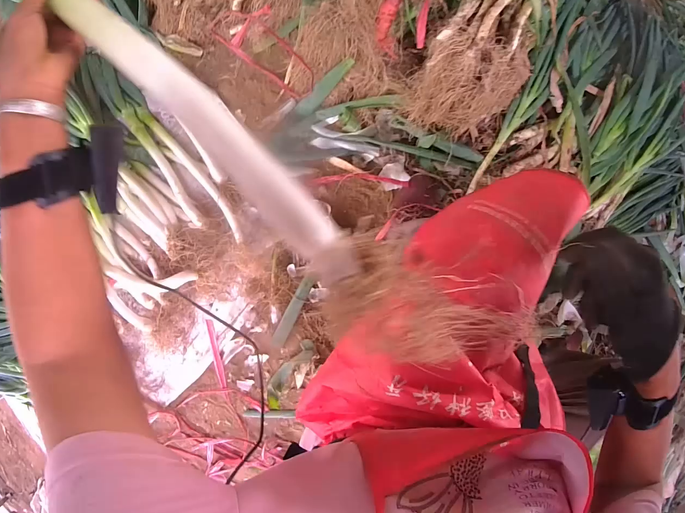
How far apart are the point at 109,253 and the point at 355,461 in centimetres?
77.0

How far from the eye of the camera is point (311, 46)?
1.975ft

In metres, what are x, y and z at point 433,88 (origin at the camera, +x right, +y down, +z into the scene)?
(0.178, -0.309, 0.550)

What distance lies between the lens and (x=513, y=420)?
0.989ft

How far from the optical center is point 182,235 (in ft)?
2.314

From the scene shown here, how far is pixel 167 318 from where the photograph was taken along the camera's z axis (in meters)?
0.757

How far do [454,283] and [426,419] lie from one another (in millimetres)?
142

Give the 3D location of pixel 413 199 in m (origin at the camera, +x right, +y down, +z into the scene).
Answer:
(0.154, -0.120, 0.695)

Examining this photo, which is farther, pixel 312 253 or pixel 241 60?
pixel 241 60

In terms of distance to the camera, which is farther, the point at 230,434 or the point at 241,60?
the point at 230,434

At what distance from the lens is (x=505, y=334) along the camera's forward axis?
312mm

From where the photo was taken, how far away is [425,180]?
0.730 m

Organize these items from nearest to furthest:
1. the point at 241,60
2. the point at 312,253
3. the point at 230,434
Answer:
the point at 312,253
the point at 241,60
the point at 230,434

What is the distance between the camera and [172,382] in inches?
31.23

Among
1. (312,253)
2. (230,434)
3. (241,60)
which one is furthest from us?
(230,434)

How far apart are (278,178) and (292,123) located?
23.15 inches

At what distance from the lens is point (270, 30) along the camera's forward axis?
63.2 centimetres

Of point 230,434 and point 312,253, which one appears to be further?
point 230,434

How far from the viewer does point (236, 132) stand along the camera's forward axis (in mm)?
187

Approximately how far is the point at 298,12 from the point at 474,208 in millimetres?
631

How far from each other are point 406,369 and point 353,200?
19.96 inches

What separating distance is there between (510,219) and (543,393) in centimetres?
28.2

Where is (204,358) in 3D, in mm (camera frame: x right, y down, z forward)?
(-348, 268, 777)
